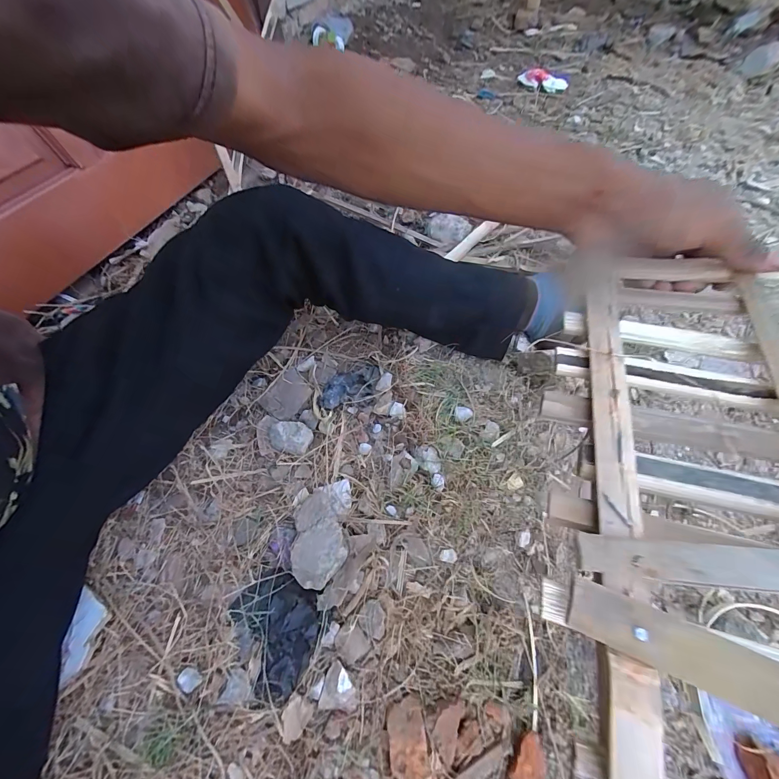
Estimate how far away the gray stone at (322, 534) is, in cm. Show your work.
Opposite edges: (325, 490), (315, 590)
True size ≈ 11.9 cm
Apparent size = √((325 − 315)² + (590 − 490)²) = 100 px
Focal length ≈ 340 px
Depth = focal length × true size ÷ apparent size = 340 × 11.9 ÷ 100 = 40.5 cm
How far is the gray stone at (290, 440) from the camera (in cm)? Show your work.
Opposite edges: (267, 437), (313, 437)
True size ≈ 6.3 cm
Apparent size = 313 − 267 = 46 px
Depth = focal length × true size ÷ apparent size = 340 × 6.3 ÷ 46 = 46.6 cm
